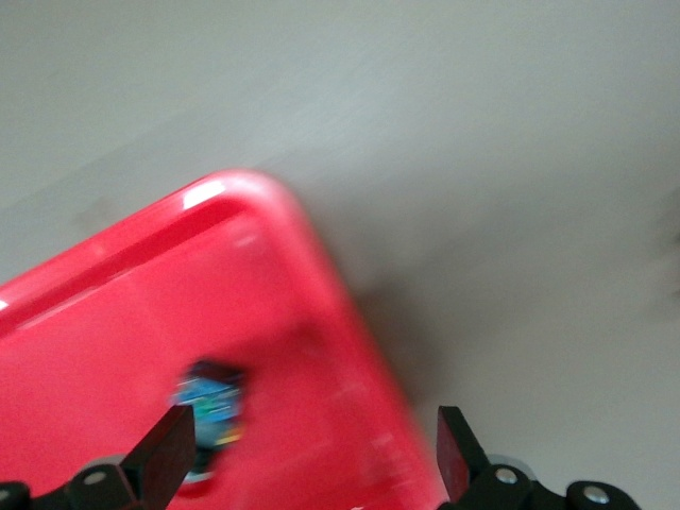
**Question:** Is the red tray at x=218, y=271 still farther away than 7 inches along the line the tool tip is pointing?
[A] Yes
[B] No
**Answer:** B

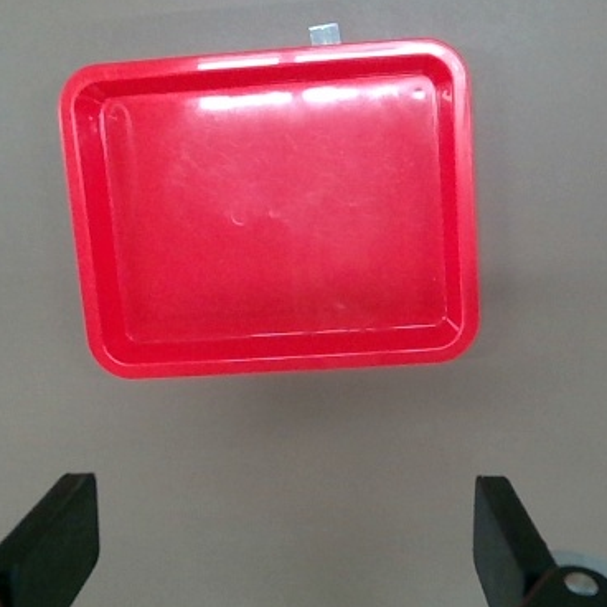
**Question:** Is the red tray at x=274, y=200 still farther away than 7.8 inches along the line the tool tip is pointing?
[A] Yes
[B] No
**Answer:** A

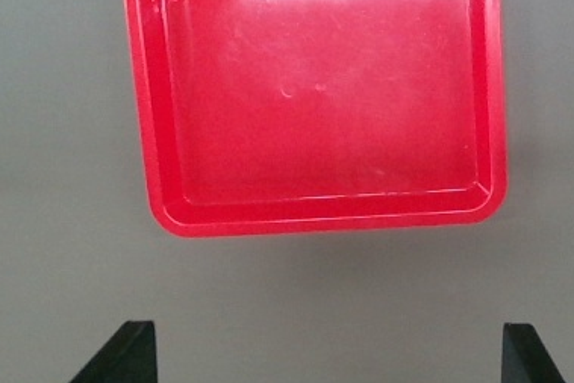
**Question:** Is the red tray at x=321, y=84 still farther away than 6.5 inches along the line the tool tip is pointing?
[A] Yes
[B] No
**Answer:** A

